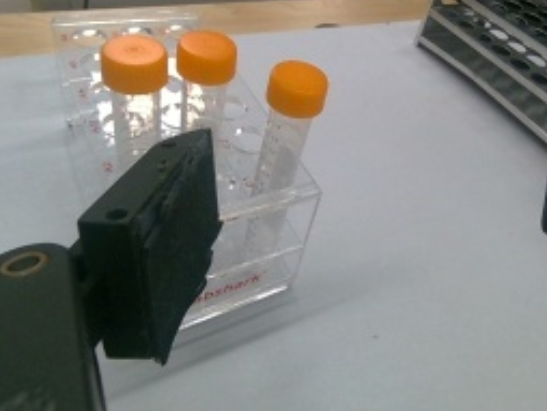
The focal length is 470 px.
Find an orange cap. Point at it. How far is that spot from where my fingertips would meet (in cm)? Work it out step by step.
Where the fingertips would meet: pixel (376, 179), depth ≈ 11.2 cm
Orange cap: pixel (134, 59), depth ≈ 14.8 cm
Ahead = object depth - fingertip depth = 14.8 - 11.2 = 3.6 cm
Right of the fingertips ≈ -7.3 cm
Down from the fingertips ≈ -3.6 cm
Total distance = √(ahead² + right² + down²) = √(3.6² + (-7.3)² + (-3.6)²) = 8.9 cm
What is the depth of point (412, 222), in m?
0.291
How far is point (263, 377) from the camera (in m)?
0.201
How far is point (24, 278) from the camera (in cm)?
6.2
